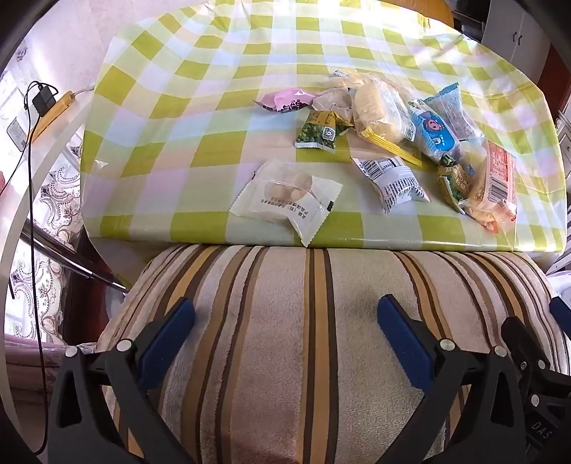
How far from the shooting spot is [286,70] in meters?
0.306

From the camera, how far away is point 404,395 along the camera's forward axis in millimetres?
66

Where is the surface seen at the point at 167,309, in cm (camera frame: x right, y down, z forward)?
(-7.0, 4.3, 11.1)

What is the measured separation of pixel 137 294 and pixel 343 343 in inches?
5.60

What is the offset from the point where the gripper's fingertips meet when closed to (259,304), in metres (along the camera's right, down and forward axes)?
(-0.014, 0.000, -0.021)

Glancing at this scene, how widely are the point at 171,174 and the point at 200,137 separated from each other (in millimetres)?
62

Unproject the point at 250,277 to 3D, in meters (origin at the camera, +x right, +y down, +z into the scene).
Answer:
(-0.021, 0.024, 0.126)

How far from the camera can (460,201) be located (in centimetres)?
16.0

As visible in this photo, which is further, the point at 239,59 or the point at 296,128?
the point at 239,59

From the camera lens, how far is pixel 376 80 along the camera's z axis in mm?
171

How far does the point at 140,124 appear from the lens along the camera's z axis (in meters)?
0.242

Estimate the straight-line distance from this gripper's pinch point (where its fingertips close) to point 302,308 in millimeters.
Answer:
26

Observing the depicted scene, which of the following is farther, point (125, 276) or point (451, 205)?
point (125, 276)

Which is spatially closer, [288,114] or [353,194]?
[353,194]

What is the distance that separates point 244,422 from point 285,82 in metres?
0.385

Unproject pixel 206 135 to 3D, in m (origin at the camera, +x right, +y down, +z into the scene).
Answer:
(-0.097, -0.123, 0.234)

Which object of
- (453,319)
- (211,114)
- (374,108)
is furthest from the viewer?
(211,114)

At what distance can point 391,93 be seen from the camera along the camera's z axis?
176 mm

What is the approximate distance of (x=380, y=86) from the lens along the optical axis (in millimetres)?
167

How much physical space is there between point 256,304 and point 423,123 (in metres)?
0.234

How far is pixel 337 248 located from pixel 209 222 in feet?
0.357

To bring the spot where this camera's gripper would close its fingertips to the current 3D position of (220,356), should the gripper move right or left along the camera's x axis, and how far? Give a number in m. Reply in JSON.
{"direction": "left", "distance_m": 0.031}

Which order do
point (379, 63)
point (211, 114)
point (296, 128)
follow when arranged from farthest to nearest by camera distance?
point (379, 63) → point (211, 114) → point (296, 128)

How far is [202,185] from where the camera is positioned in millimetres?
199

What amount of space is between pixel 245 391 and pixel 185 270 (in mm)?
95

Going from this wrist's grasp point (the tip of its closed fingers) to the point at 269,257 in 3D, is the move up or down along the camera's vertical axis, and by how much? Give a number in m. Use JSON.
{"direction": "up", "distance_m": 0.022}

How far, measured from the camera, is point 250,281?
12.3cm
